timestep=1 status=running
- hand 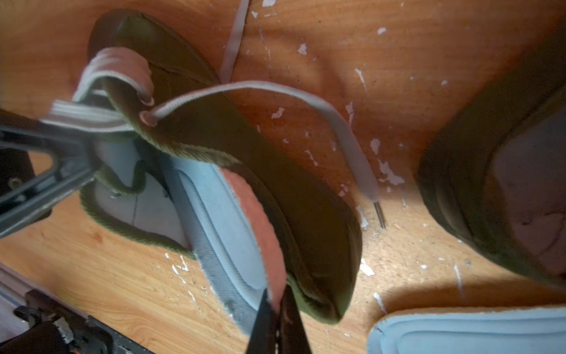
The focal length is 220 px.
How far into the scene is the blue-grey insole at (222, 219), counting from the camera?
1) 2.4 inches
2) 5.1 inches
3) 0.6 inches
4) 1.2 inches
2) 5.1 inches
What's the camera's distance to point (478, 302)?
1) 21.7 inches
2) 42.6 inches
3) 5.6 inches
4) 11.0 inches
3) 5.6 inches
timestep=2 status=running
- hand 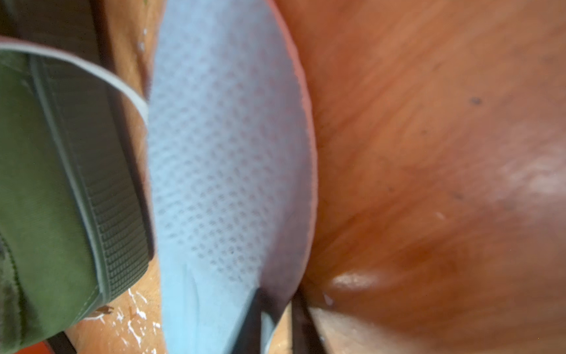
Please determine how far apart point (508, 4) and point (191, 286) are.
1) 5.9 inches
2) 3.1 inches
1) 5.9 inches
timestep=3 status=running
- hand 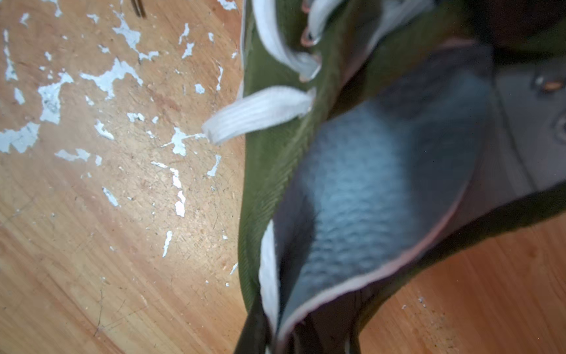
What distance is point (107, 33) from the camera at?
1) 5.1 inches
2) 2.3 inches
1) 5.1 inches
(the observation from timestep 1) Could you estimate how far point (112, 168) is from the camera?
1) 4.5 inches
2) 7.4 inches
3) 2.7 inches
1) 4.5 inches
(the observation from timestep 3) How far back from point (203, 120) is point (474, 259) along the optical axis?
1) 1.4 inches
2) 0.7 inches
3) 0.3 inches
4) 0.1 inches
1) 1.4 inches
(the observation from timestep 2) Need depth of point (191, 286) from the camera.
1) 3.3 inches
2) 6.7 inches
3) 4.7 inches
3) 4.7 inches
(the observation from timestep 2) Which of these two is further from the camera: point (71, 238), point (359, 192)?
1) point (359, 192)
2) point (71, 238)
2) point (71, 238)
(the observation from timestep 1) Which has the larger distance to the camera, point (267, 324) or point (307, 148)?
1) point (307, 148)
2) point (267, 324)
1) point (307, 148)
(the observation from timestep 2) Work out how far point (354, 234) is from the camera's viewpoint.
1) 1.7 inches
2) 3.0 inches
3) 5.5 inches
2) 3.0 inches
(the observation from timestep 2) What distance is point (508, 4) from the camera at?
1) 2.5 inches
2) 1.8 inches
2) 1.8 inches
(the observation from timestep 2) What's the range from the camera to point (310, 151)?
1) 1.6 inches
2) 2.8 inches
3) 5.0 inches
2) 2.8 inches
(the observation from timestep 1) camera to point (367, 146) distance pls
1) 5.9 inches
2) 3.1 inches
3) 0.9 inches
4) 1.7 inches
1) 5.9 inches
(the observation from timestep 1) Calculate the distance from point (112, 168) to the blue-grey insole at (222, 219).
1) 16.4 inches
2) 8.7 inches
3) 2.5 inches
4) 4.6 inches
3) 2.5 inches
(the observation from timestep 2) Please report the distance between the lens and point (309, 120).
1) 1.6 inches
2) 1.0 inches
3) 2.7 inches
3) 2.7 inches
